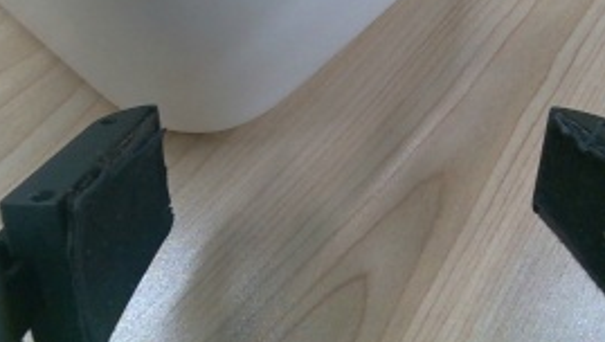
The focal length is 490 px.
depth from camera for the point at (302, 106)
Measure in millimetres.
150 millimetres.
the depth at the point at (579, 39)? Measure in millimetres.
169 millimetres.
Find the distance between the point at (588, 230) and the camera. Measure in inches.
3.4 inches.
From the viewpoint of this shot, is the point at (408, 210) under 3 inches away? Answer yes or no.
No.
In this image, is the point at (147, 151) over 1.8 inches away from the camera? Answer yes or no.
Yes.
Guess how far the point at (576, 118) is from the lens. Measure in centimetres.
9.1 centimetres.
